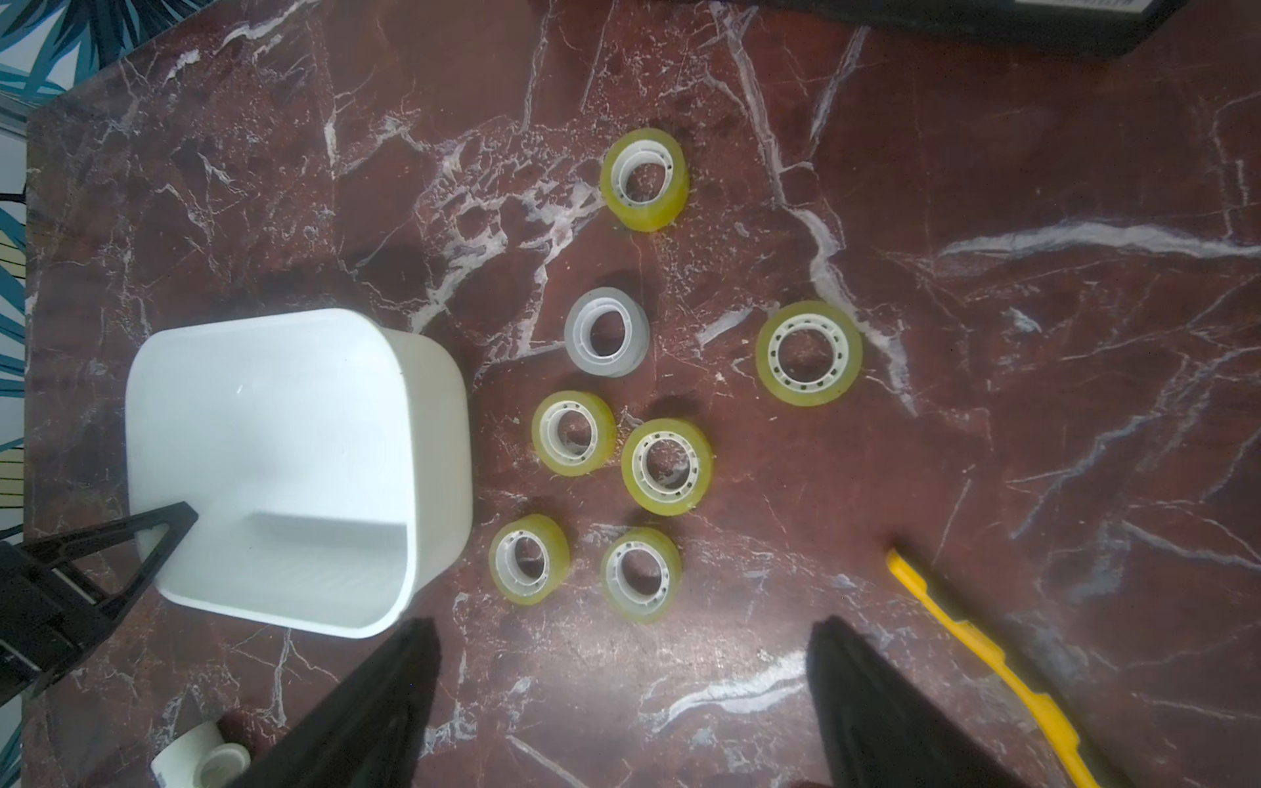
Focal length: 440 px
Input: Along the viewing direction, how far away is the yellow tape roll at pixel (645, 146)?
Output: 24.9 centimetres
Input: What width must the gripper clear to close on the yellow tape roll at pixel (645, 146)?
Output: 4.7 centimetres
